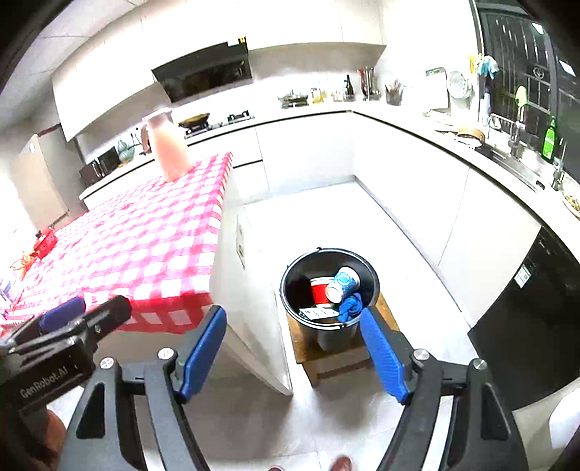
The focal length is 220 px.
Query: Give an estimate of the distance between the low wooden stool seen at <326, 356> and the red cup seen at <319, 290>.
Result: 8.4 inches
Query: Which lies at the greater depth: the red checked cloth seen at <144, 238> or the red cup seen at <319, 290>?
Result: the red cup
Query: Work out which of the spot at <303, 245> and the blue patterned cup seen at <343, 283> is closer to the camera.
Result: the blue patterned cup seen at <343, 283>
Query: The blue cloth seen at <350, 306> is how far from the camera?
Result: 22.3 inches
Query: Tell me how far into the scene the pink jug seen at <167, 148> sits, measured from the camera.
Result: 24.0 inches
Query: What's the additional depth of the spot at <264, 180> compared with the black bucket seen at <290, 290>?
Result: 58.3 inches
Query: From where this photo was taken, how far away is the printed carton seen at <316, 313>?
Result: 22.4 inches
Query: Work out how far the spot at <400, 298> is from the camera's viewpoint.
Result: 46.5 inches
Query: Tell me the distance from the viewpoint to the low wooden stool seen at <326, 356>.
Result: 24.4 inches
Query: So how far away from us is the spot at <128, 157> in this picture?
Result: 73.1 inches
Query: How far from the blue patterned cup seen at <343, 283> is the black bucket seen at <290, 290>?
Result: 5.6 inches
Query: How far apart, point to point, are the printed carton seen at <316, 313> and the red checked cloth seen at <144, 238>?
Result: 18.6 inches
